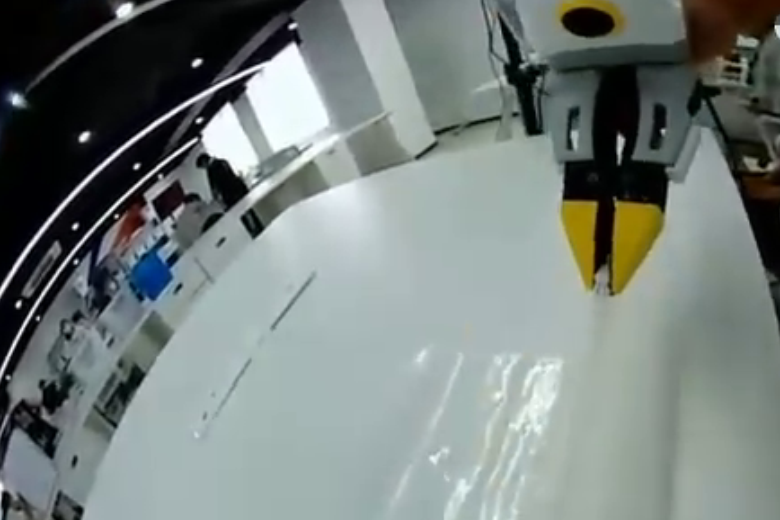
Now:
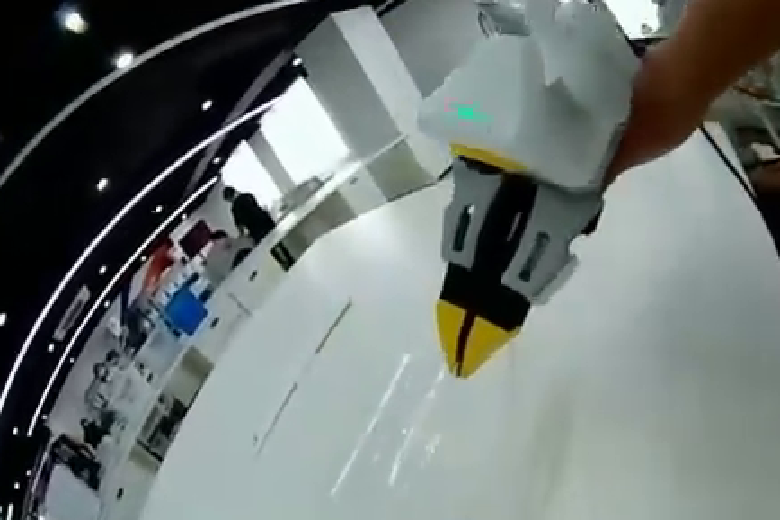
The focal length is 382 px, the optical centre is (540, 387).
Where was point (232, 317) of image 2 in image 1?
[196, 284]
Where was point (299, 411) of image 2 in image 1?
[254, 385]
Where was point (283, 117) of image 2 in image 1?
[270, 82]
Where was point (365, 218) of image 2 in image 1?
[339, 190]
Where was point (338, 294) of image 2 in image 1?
[302, 266]
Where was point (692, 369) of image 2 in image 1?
[670, 371]
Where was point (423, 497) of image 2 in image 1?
[379, 486]
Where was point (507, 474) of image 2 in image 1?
[470, 467]
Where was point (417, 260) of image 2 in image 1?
[388, 234]
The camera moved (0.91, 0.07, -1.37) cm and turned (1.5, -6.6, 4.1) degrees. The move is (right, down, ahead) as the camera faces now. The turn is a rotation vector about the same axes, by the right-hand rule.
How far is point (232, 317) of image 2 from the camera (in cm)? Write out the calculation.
Same point in image 1: (196, 284)
Lens distortion: too large to triangulate
Estimated depth: about 171.3 cm
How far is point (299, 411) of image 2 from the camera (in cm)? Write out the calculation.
Same point in image 1: (254, 385)
Lens distortion: too large to triangulate
Estimated depth: about 40.9 cm
